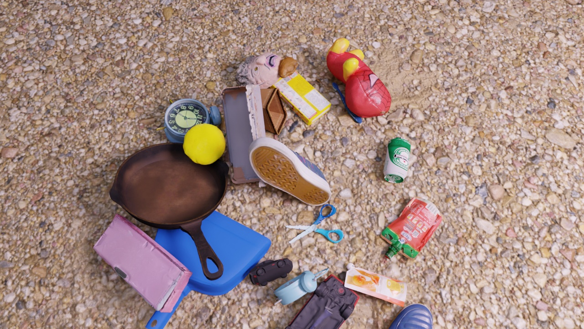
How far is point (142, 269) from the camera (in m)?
0.795
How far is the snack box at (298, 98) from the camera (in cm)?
105.0
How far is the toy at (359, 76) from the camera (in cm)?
101.9
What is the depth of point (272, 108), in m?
0.956
